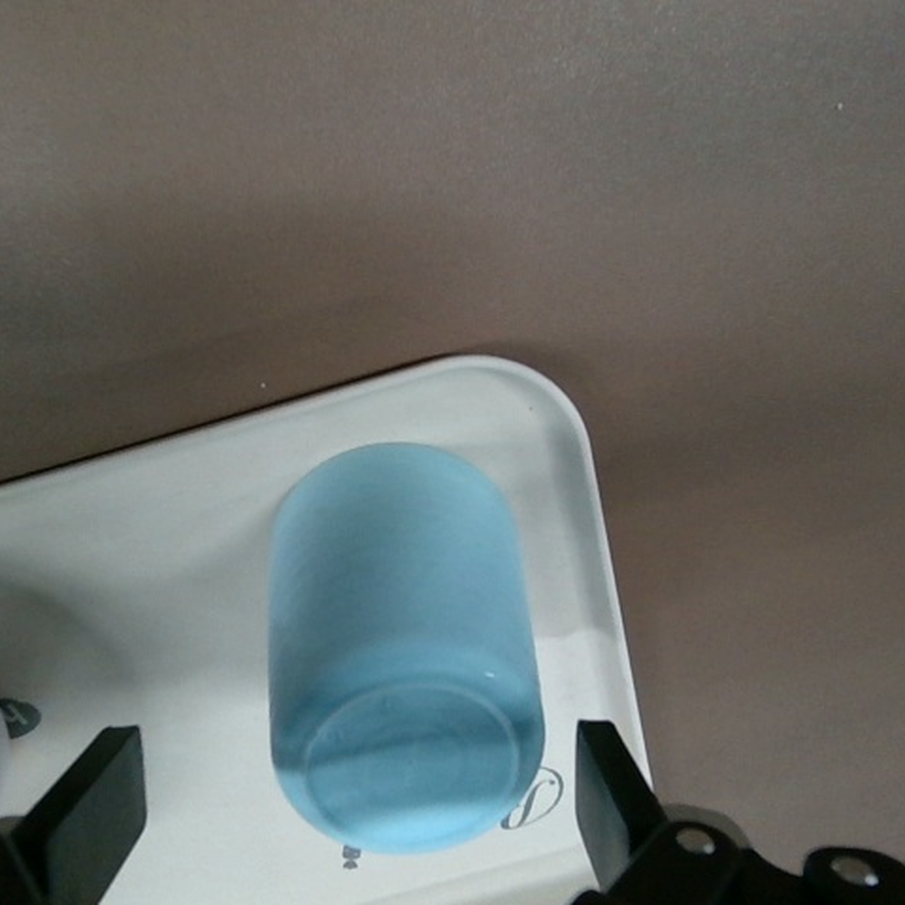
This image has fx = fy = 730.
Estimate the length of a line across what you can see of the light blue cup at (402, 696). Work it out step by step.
True size ≈ 10.3 cm
Edges: (372, 445), (421, 851)
Size in pixels = √((421 − 372)² + (851 − 445)²) = 409 px
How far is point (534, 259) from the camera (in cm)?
19.6
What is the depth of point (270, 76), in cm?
17.5
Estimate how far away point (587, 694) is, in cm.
25.2
